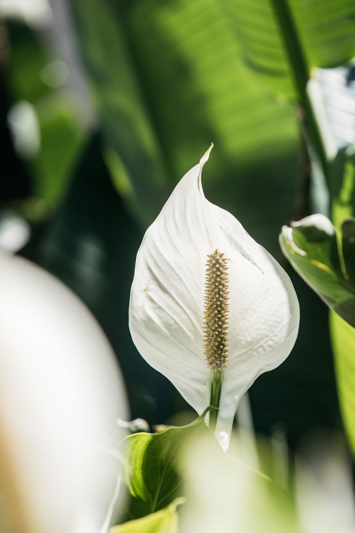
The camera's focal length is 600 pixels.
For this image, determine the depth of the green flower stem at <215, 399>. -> About 281 millimeters.
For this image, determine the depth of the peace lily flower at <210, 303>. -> About 276 millimeters.
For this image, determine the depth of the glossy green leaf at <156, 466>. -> About 278 millimeters.
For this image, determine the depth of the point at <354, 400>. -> About 410 millimeters.
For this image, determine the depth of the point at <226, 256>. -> About 280 millimeters.
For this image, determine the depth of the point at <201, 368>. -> About 285 millimeters.
